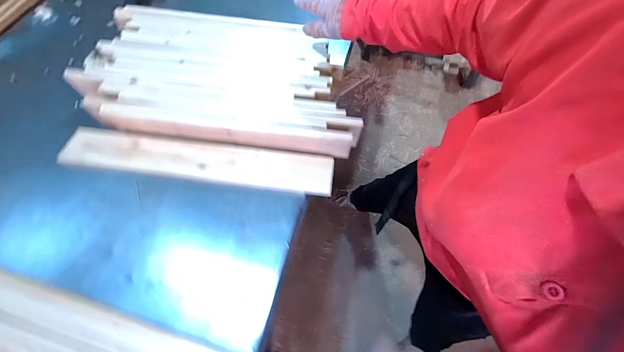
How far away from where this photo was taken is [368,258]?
120.6cm

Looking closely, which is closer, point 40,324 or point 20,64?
point 40,324

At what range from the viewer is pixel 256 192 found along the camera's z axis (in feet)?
1.877

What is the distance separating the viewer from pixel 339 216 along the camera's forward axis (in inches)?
50.02

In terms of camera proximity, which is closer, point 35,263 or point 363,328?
point 35,263

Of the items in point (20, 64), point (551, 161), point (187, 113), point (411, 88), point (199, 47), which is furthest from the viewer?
point (411, 88)

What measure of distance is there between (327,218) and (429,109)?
34.61 inches

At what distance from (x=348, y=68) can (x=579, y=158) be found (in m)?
1.632

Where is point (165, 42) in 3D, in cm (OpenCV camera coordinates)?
(-33.7, -30.6, 64.7)

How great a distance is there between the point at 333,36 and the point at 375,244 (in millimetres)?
931

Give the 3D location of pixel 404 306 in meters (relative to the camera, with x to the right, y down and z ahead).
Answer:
(0.368, 0.518, 1.120)

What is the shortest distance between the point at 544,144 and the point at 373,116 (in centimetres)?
140.9

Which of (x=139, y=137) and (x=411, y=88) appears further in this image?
(x=411, y=88)

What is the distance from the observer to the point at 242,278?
48.7cm

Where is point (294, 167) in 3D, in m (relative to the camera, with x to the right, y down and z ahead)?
(-0.036, -0.018, 0.578)

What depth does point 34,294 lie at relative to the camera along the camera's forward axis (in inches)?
15.64

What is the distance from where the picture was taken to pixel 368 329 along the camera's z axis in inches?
42.78

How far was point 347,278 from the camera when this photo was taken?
1176 millimetres

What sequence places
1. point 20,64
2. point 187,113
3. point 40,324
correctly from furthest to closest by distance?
point 20,64, point 187,113, point 40,324

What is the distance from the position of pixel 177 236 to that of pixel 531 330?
527 mm

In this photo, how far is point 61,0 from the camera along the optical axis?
2.769ft

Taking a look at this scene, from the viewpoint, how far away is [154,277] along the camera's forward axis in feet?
1.585

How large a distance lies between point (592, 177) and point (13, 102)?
104.7 centimetres
